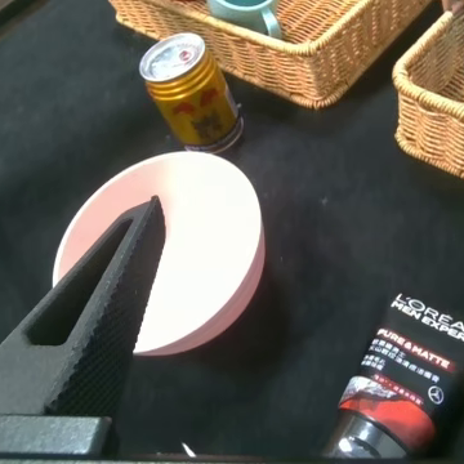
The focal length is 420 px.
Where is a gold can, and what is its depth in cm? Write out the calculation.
Pixel: (186, 83)
Edges: (164, 40), (219, 151)
Span in the image = √((219 - 164)² + (151 - 40)²) = 124 px
True span ≈ 10.7 cm
Distance from the camera = focal length · true span / span in the image = 420 · 10.7 / 124 = 36.2 cm
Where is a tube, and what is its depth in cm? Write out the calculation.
Pixel: (429, 349)
Edges: (361, 362), (454, 411)
Span in the image = √((454 - 361)² + (411 - 362)²) = 105 px
True span ≈ 5.7 cm
Distance from the camera = focal length · true span / span in the image = 420 · 5.7 / 105 = 22.8 cm
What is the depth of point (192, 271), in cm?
33.2
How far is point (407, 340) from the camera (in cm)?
25.5
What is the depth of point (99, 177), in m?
0.436
